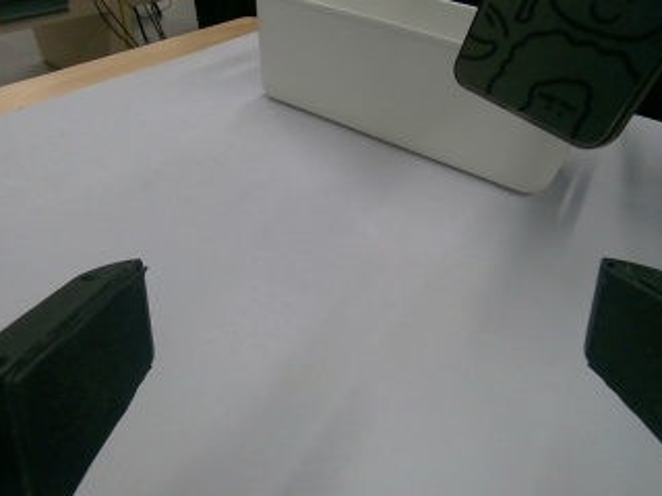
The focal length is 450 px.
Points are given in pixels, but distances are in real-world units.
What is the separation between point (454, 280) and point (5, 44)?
233.3 centimetres

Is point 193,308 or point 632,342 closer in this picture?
point 632,342

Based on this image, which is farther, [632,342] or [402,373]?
[402,373]

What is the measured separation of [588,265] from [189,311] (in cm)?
24.5

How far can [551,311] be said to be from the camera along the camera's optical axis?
0.838ft

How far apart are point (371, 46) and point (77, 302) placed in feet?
1.013

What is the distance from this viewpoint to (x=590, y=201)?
13.51 inches

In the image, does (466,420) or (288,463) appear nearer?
(288,463)

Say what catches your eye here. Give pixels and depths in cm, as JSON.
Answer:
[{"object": "white bin", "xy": [400, 87], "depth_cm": 33.5}]

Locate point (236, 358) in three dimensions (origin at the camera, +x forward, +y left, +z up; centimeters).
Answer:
(21.3, 4.5, -5.3)

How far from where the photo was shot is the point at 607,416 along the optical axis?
21.0 centimetres

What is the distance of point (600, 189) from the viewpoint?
0.356 m

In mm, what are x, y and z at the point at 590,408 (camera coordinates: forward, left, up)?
(212, -122, -75)

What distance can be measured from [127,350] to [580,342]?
236 millimetres

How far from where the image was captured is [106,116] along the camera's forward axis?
0.367 metres

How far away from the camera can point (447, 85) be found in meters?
0.315

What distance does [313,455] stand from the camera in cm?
18.3

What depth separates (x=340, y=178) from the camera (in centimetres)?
33.3
